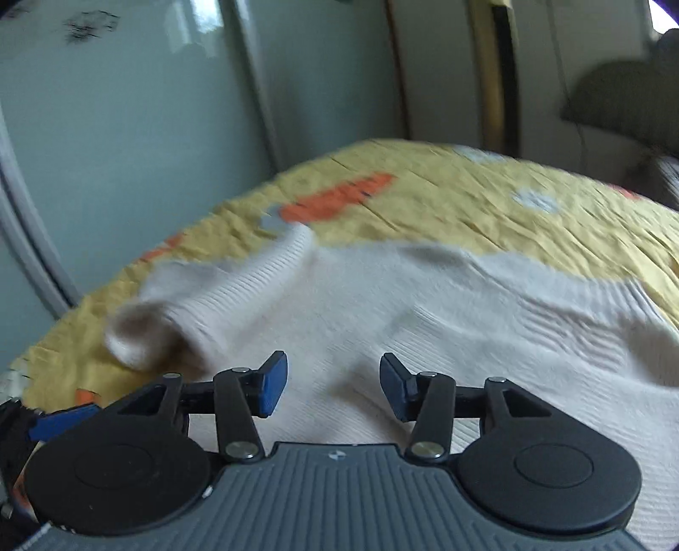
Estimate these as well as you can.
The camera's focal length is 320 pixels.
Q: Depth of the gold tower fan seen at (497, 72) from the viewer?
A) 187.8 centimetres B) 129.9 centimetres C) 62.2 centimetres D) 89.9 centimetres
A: C) 62.2 centimetres
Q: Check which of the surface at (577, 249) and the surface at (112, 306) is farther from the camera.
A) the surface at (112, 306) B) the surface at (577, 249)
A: A) the surface at (112, 306)
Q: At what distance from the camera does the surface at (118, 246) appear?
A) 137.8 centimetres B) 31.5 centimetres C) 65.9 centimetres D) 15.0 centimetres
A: C) 65.9 centimetres
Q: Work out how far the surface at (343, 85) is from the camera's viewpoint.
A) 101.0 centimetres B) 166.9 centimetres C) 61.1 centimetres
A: A) 101.0 centimetres
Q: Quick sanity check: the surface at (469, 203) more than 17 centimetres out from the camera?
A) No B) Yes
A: B) Yes
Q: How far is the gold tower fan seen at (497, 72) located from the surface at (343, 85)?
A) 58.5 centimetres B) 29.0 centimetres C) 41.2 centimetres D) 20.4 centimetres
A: A) 58.5 centimetres
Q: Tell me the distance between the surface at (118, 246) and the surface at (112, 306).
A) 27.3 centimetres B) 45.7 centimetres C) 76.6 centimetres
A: B) 45.7 centimetres
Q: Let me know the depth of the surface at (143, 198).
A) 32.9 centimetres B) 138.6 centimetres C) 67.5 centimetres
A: C) 67.5 centimetres
